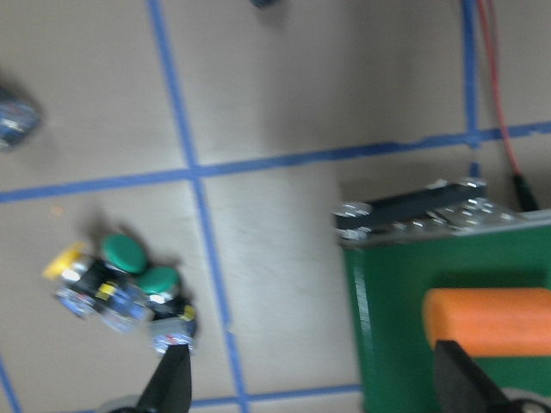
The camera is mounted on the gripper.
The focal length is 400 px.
Prompt: If the arm must grab whichever item is horizontally nearer the left edge of the image, which does it take, the green button located at (121, 249) or the orange plastic cylinder located at (494, 322)?
Response: the green button

Prompt: Seen from the camera, is the motion right or left when the hand shifts sideways from where the orange plastic cylinder located at (494, 322) is to where the green button located at (121, 249) is?
Response: left

